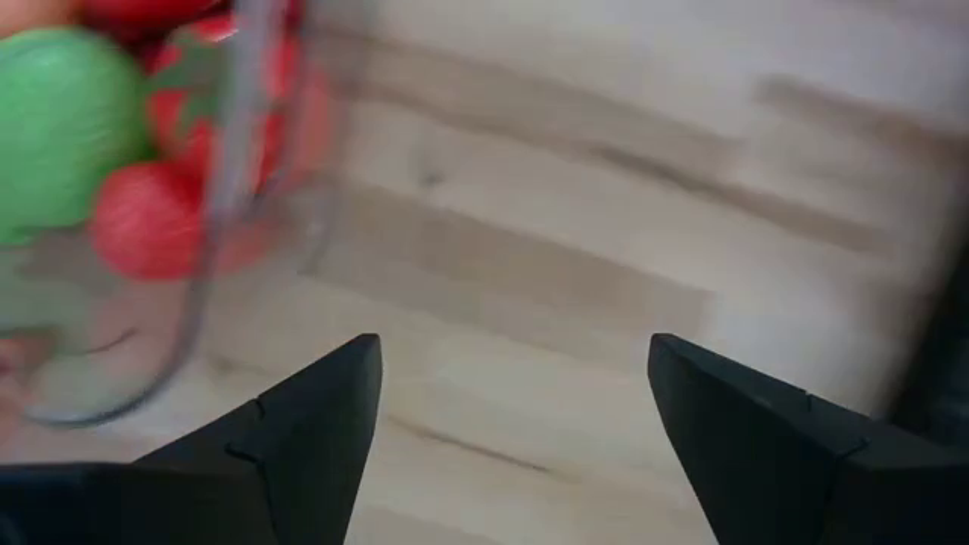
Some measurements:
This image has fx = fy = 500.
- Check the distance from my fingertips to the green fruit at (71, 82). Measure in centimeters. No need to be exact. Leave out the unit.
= 17
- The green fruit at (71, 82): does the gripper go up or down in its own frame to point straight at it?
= up
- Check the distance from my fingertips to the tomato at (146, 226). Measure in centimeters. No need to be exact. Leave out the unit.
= 13
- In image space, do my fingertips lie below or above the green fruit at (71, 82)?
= below
